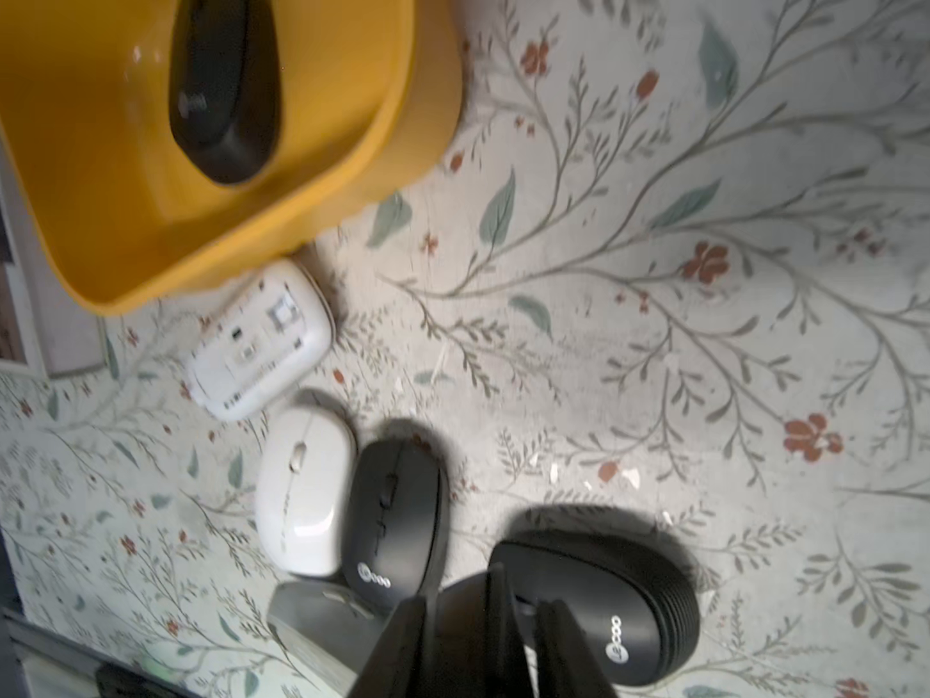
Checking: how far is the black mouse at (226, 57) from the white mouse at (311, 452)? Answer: That's roughly 19.0 cm.
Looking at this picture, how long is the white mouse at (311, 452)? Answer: That's around 9.5 cm.
